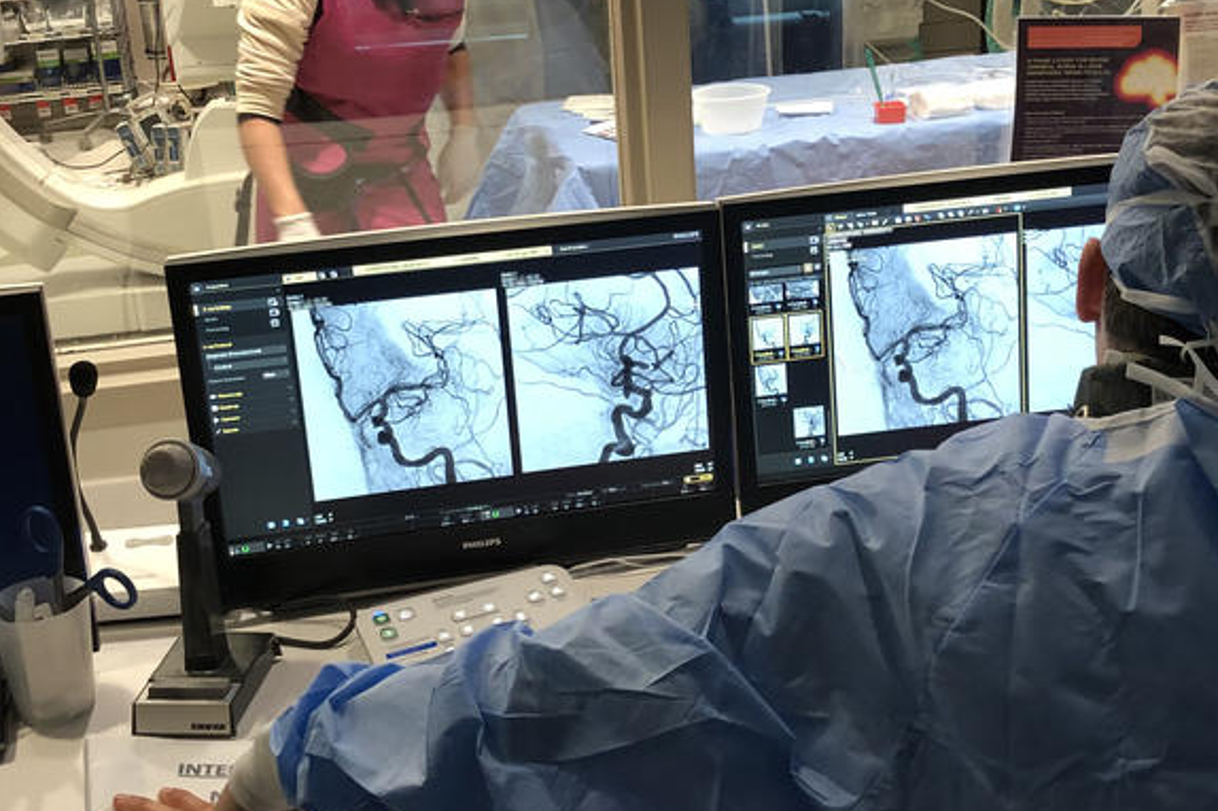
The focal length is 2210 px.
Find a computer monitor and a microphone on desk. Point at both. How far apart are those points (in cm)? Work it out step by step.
Computer monitor: at (457, 398), depth ≈ 184.2 cm
Microphone on desk: at (189, 544), depth ≈ 174.7 cm
Gap in the image plane ≈ 23.2 cm
Depth gap = 184.2 − 174.7 = 9.5 cm
Total distance = √(gap in the image plane² + depth gap²) = √(23.2² + 9.5²) = 25.1 cm
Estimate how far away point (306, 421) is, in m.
1.814
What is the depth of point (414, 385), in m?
1.832
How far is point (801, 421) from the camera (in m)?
1.914
